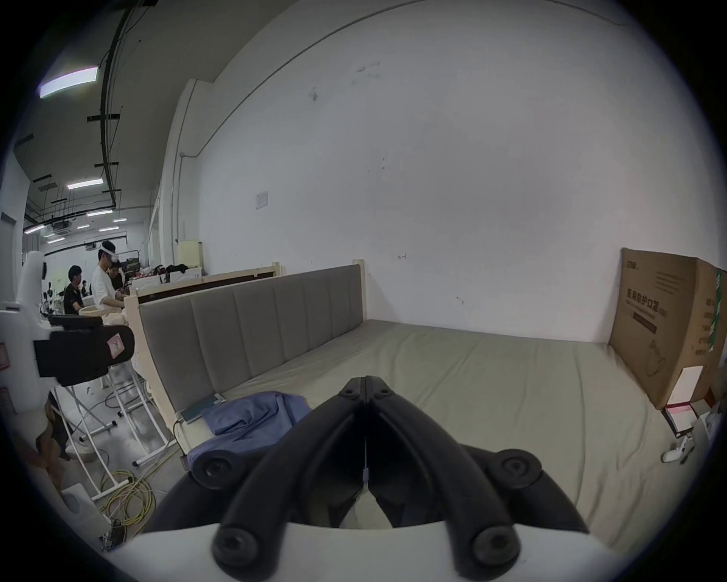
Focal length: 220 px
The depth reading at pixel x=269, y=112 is 5.3 ft.
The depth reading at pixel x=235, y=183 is 6.8 ft.
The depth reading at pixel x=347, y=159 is 4.1 ft.
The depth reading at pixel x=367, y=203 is 4.1 ft.
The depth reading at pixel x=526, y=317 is 2.9 ft.
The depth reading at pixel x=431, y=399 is 1.9 ft.
